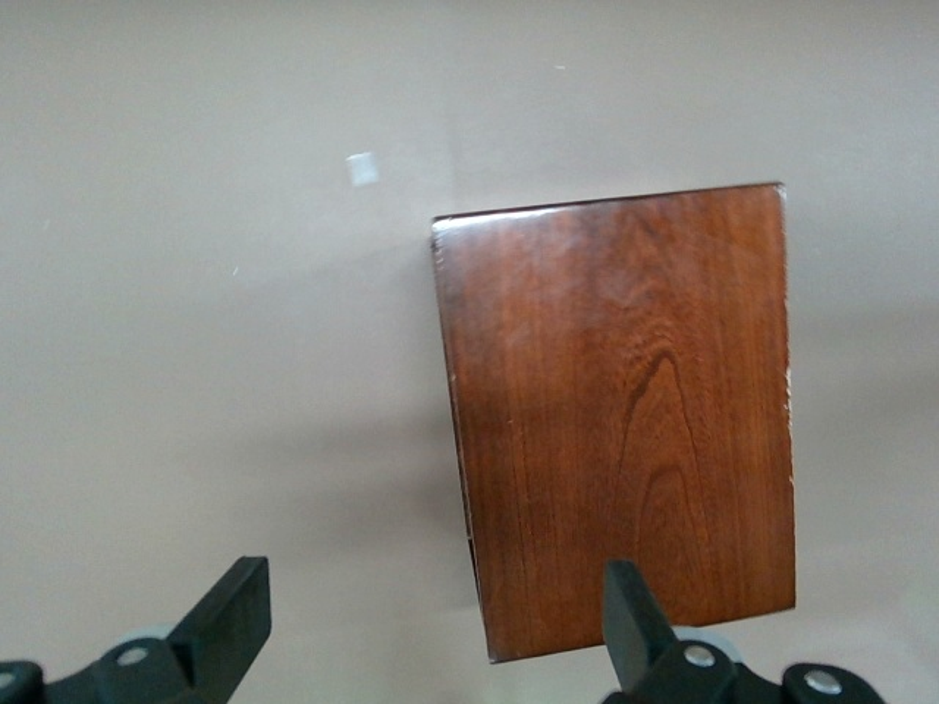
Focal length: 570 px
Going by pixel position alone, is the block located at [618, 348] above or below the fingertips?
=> In the camera image, the block located at [618, 348] is above the fingertips.
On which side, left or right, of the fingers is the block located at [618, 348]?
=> Pretty sure it's right.
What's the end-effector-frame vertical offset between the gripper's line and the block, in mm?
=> Estimate: 47 millimeters up.
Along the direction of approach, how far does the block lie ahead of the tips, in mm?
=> Something like 257 millimeters.
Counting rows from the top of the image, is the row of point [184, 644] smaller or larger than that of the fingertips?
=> The row number is larger for point [184, 644].
